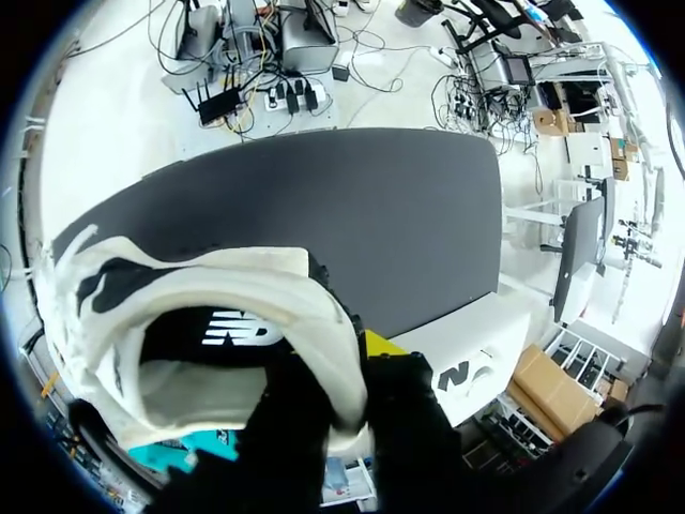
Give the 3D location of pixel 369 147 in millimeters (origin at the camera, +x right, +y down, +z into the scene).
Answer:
(37, -173, 346)

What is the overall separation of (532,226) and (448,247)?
6.122 ft

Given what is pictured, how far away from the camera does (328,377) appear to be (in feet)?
0.22

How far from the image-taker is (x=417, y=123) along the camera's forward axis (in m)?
1.13

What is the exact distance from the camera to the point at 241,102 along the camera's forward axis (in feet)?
2.49

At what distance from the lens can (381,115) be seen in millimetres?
1067

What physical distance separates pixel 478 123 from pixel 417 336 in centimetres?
158.6

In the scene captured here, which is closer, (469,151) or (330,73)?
(469,151)

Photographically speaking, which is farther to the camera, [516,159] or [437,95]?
[516,159]

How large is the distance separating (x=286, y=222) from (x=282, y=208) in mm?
23

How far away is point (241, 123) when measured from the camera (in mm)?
795

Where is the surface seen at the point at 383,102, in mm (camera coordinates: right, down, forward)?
(201, -833, 1050)

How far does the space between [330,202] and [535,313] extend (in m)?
3.22

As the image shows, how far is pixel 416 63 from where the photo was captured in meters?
1.03

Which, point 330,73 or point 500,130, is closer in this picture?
point 330,73

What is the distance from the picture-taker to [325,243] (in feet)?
1.19

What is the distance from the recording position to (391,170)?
0.36m

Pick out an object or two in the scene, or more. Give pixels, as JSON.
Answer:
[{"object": "shoe", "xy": [226, 305]}]
